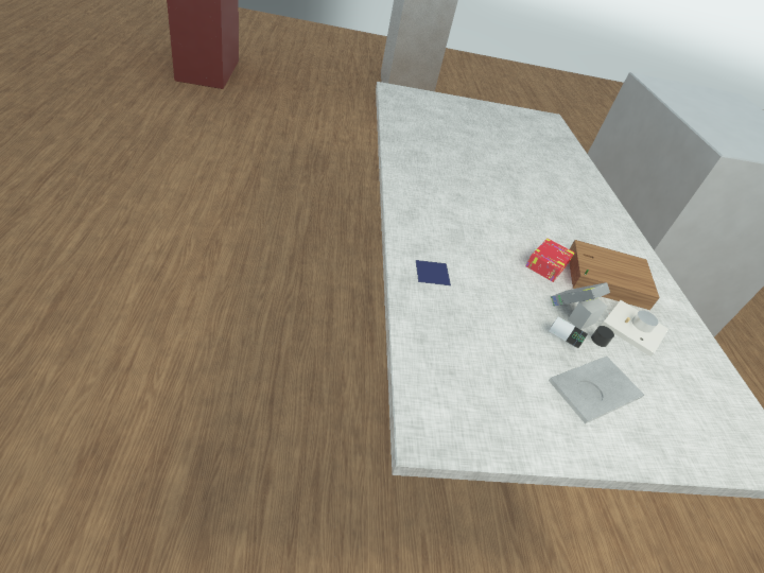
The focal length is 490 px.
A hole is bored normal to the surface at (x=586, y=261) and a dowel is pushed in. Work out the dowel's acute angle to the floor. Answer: 89 deg
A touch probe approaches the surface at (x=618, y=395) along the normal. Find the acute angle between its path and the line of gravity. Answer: 0 deg
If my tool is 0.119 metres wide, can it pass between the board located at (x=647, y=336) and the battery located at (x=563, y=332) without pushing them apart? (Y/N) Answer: N
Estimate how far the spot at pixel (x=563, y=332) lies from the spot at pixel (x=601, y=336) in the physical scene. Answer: 0.077 metres
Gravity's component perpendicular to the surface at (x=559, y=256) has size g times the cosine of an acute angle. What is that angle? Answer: 0 deg
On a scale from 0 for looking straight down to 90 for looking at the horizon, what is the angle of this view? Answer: 48 deg
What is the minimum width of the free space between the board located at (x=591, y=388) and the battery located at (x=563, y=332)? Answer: 0.033 metres
